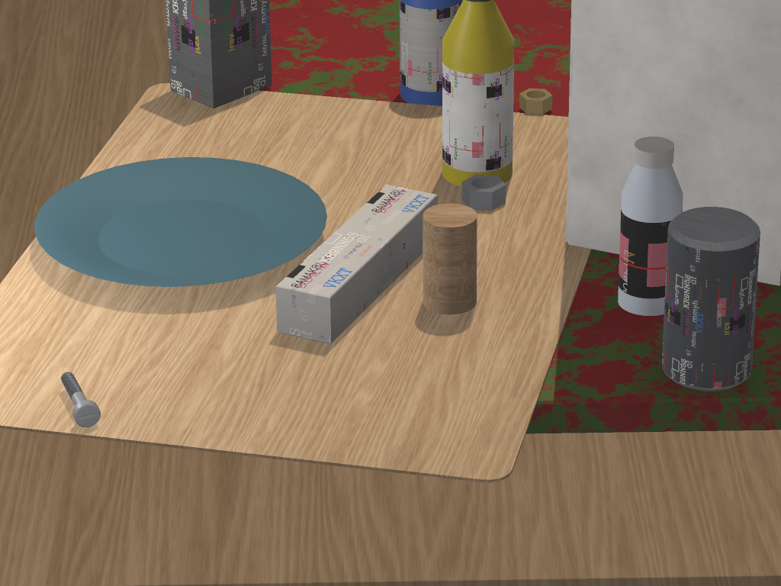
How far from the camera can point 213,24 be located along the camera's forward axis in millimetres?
2417

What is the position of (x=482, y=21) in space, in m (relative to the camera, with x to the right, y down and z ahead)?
(0.075, -0.222, 2.246)

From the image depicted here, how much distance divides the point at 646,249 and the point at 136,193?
455 mm

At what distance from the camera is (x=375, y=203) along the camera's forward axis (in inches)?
86.12

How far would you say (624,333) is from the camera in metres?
2.08

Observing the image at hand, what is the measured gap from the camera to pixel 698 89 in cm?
209.9

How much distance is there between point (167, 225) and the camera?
223.7cm

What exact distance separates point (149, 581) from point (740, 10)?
1.23m

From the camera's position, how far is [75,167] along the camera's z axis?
3.98 metres

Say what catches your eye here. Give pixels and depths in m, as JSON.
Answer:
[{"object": "can", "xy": [710, 298], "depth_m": 1.963}, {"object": "bottle", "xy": [647, 226], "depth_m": 2.071}]

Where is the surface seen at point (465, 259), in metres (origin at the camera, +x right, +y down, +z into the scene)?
(0.057, -0.025, 2.088)

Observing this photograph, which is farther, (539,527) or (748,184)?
(539,527)

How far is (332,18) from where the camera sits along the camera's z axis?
264.5 cm

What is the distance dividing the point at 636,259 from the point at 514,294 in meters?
0.11

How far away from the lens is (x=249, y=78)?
97.35 inches

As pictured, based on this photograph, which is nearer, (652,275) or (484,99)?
(652,275)

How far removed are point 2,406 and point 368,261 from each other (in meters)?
0.31

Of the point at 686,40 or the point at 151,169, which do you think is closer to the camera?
the point at 686,40
